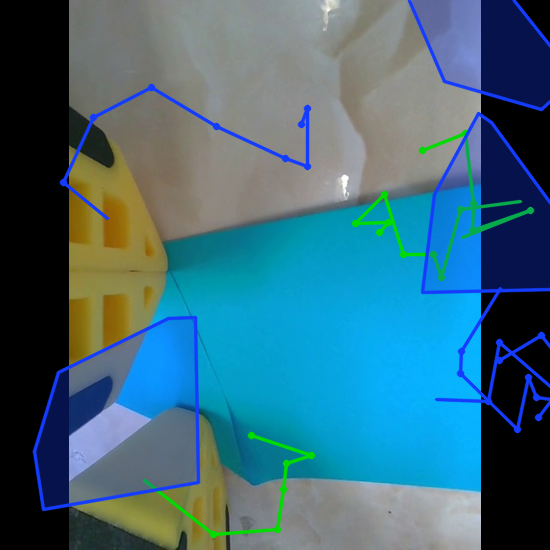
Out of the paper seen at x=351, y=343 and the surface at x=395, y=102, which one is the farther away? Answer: The paper seen at x=351, y=343.
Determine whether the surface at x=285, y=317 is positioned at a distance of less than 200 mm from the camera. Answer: Yes.
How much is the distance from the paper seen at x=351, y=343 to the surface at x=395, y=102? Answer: Roughly 58 mm.
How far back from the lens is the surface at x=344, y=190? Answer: Roughly 75 mm.
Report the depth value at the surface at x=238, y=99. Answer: Roughly 72 mm.
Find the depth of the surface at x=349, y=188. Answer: Roughly 75 mm.
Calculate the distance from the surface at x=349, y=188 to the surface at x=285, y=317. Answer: Roughly 38 mm.
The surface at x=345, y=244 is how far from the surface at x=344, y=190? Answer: Roughly 12 mm.
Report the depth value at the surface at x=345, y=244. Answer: Roughly 79 mm.
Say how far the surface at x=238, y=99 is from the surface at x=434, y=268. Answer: Roughly 57 mm.
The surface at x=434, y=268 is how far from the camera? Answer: Roughly 77 mm.
